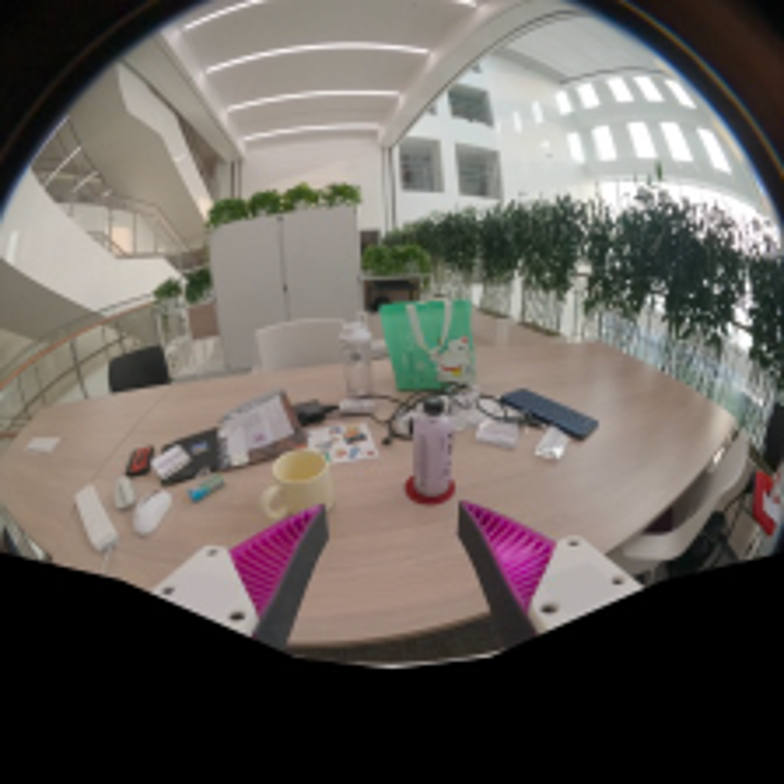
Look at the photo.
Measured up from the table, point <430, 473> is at 5 cm.
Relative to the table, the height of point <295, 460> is 6 cm.
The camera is 37 cm above the table.
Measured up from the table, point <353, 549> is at 0 cm.
